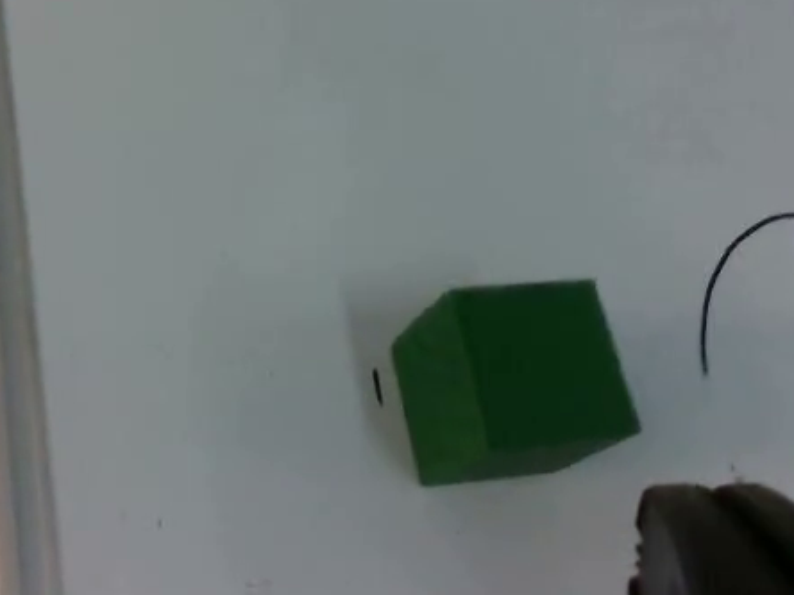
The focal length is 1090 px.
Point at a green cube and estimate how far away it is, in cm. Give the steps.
Location: (515, 381)
Edge pixels: (400, 402), (617, 355)
Apparent size = sqrt((617 - 400)^2 + (402 - 355)^2) = 222 px
True size ≈ 6.9 cm
Distance from the camera = focal length * true size / apparent size = 1090 * 6.9 / 222 = 33.9 cm
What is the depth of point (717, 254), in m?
0.425
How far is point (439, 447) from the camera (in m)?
0.329
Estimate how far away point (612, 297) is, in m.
0.400
